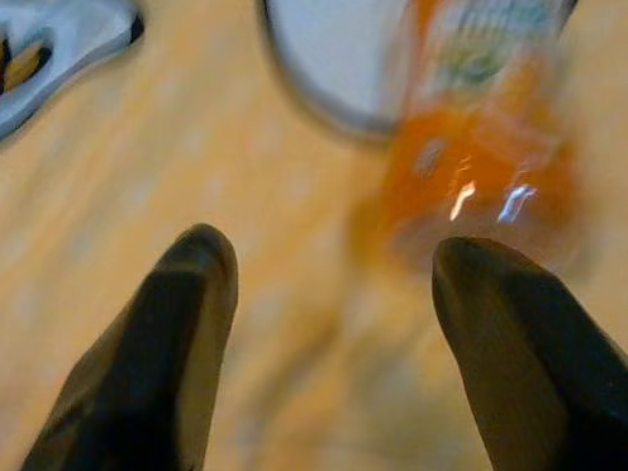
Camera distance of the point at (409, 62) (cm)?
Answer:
About 16.6 centimetres.
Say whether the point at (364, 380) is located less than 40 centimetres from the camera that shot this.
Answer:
Yep.
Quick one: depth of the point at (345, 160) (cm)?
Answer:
About 17.1 centimetres.
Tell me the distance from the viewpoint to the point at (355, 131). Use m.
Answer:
About 0.174 metres.
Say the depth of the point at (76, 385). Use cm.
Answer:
About 6.3 centimetres.
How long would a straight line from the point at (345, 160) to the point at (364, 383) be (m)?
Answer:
About 0.071 metres.
